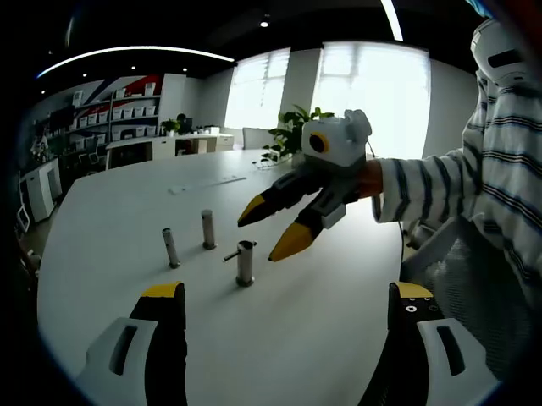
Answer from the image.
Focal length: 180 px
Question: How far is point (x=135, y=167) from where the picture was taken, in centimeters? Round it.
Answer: 65 centimeters

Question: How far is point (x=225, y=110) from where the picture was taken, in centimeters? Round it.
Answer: 387 centimeters

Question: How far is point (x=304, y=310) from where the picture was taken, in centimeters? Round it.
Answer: 20 centimeters

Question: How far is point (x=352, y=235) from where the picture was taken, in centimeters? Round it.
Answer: 39 centimeters

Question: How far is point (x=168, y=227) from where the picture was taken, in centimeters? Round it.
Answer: 31 centimeters

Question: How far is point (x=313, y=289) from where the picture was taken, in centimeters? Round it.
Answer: 24 centimeters

